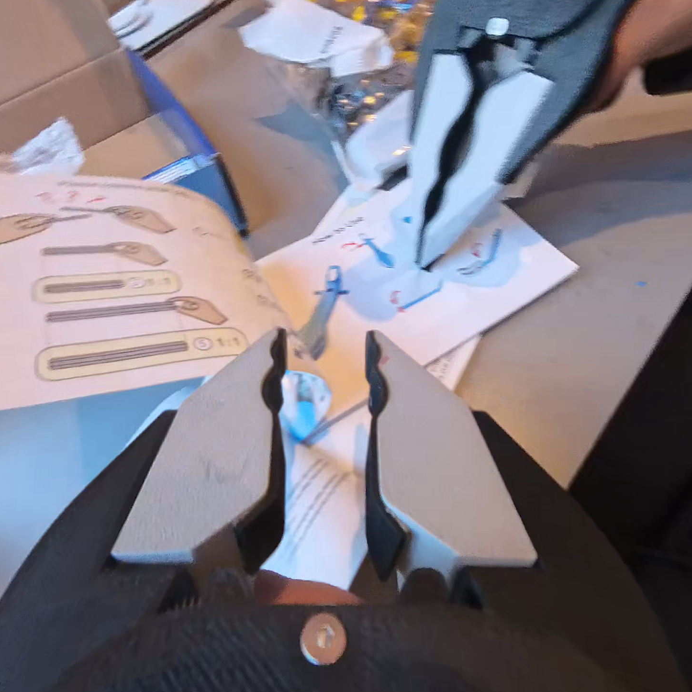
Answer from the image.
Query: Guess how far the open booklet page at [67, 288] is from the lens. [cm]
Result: 16.2
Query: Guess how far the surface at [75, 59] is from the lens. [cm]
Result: 35.0
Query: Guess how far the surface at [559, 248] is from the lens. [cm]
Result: 24.9
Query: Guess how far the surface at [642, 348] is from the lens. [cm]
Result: 20.9
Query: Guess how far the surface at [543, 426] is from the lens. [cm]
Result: 19.5
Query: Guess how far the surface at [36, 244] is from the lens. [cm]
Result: 17.3
